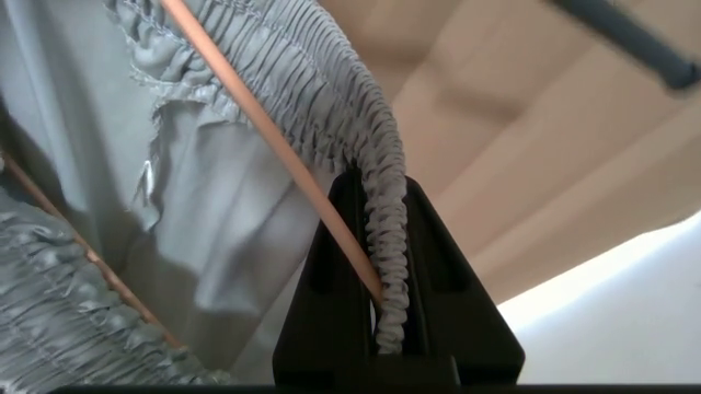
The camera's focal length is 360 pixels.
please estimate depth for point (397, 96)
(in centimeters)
54.0 cm

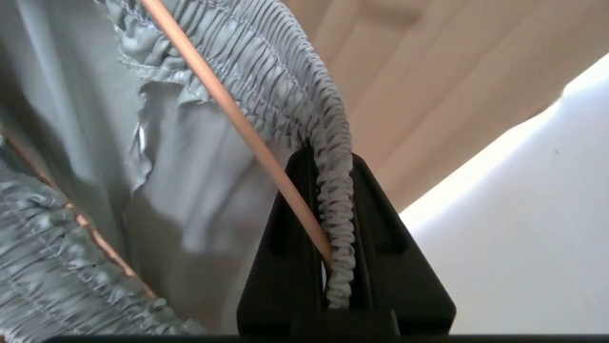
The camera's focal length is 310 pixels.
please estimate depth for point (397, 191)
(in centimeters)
98.3 cm

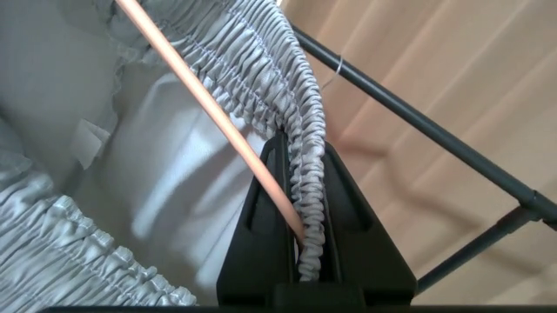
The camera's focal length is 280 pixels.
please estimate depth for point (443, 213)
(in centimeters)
66.8 cm

